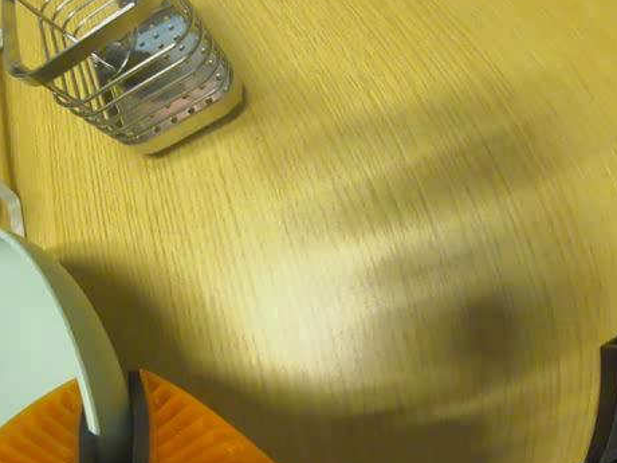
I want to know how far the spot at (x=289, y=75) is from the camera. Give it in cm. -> Somewhere near 20.7 centimetres.
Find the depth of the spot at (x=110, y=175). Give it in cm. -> Depth: 21.7 centimetres.
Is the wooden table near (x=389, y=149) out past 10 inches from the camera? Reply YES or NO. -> NO
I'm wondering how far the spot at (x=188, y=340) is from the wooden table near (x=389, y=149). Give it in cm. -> Roughly 12.5 centimetres.
